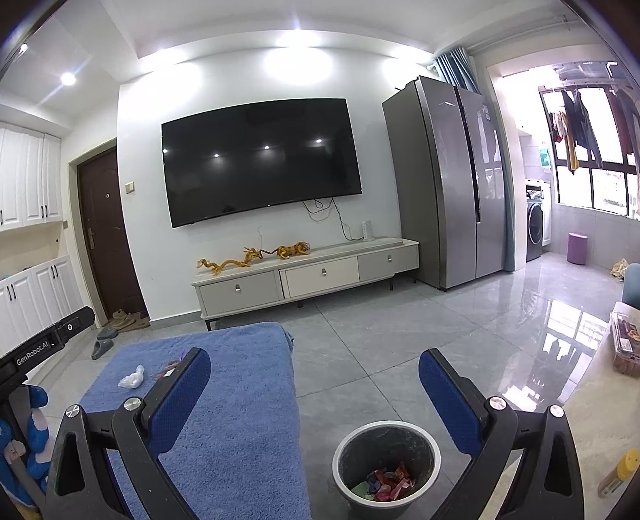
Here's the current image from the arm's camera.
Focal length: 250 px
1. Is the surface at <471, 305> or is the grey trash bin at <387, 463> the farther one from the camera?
the surface at <471, 305>
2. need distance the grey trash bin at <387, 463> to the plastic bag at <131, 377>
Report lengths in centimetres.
72.9 cm
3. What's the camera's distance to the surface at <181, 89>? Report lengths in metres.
1.532 m
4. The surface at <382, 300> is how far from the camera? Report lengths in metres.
1.885 m
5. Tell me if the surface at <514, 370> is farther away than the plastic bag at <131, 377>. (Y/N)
Y
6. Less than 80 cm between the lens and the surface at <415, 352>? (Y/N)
N
